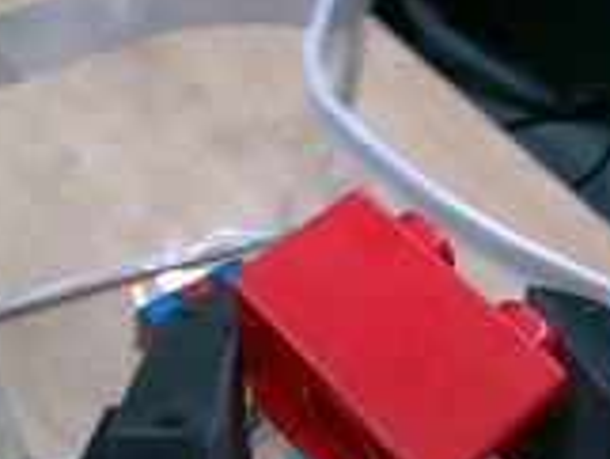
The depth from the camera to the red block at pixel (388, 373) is 8.3 centimeters.
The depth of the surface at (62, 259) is 42.3 centimeters.
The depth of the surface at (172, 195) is 47.0 centimeters.
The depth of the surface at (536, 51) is 175.0 centimeters.
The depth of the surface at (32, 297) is 39.7 centimeters.
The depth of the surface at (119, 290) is 41.4 centimeters.
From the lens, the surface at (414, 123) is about 56.0 centimeters away.
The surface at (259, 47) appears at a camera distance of 59.5 centimeters.
